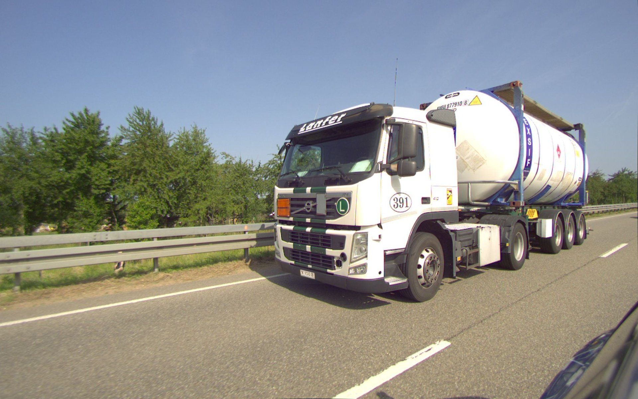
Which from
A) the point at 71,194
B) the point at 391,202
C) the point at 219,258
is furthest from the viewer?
the point at 71,194

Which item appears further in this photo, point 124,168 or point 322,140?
point 124,168

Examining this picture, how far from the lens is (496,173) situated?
7159 mm

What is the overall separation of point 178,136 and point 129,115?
15.9 feet

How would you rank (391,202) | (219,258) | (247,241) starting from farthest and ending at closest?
(219,258)
(247,241)
(391,202)

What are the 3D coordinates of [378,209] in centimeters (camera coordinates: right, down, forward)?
(86, 18, 444)

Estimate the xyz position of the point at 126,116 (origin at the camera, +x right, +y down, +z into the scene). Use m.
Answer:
(-18.22, -7.36, 31.99)

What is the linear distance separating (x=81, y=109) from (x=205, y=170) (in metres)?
12.4

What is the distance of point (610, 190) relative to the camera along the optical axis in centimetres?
7810

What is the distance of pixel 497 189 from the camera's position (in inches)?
290

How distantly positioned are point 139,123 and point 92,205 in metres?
8.85

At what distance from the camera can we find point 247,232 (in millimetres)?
7752

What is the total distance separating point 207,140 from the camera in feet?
121

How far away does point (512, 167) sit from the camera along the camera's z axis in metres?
7.05

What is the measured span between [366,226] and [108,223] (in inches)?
1650

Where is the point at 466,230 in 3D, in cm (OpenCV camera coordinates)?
(266, 59, 579)

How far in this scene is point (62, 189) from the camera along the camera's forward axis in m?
29.8

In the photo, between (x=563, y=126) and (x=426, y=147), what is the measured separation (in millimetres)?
10288

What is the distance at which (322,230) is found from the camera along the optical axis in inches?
210

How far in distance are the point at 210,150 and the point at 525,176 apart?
1209 inches

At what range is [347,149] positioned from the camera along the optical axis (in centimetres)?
650

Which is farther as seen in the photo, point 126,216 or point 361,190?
point 126,216

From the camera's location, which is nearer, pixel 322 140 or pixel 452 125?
pixel 322 140
